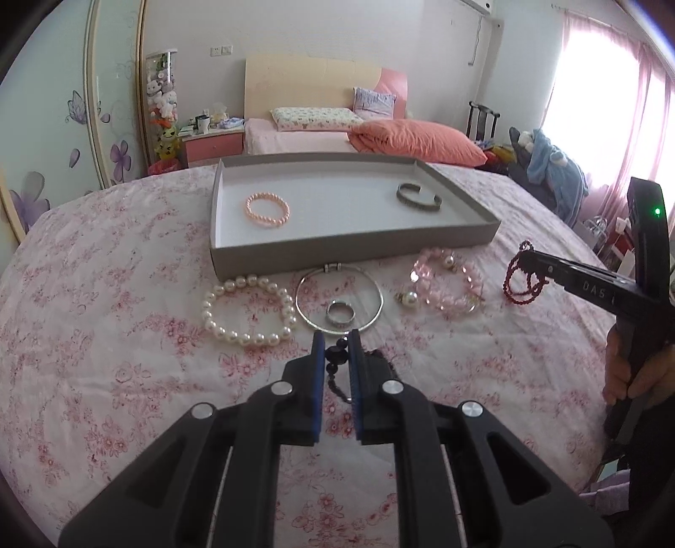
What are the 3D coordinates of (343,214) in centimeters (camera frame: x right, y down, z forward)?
(0.8, -7.0, 29.2)

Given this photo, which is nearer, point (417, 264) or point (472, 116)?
point (417, 264)

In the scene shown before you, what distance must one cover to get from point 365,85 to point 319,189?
7.163 ft

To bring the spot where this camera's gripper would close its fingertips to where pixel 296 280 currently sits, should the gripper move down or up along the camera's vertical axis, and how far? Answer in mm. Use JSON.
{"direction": "up", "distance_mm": 30}

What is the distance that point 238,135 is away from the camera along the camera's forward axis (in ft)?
5.12

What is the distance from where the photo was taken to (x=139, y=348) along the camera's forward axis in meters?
0.14

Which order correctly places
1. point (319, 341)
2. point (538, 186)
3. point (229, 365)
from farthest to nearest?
1. point (538, 186)
2. point (229, 365)
3. point (319, 341)

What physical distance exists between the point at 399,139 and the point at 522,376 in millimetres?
1210

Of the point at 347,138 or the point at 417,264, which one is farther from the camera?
the point at 347,138

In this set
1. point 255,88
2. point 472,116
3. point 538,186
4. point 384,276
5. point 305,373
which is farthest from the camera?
point 472,116

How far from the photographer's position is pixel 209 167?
1.202ft

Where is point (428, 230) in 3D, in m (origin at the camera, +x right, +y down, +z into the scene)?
(0.088, -0.043, 0.235)

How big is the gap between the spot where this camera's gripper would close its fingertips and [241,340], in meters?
0.07

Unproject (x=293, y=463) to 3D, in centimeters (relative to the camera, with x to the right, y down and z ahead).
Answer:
(-2.4, 10.3, 11.3)

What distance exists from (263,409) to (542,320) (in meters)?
0.29

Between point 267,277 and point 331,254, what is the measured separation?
0.185ft

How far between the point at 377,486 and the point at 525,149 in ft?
7.57

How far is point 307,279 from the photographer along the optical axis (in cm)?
21.3

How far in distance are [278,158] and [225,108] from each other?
1.93m

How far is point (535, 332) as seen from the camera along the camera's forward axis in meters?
0.20

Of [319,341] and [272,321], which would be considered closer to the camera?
[319,341]

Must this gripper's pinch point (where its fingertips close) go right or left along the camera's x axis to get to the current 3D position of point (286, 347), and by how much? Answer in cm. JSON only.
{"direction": "left", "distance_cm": 3.3}

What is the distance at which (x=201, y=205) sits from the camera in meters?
0.28

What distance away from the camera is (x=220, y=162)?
0.987 feet

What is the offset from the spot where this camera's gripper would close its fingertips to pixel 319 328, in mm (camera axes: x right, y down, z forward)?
(-12, 2, 48)

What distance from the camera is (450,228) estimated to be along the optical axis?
0.804 feet

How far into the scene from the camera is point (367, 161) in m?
0.39
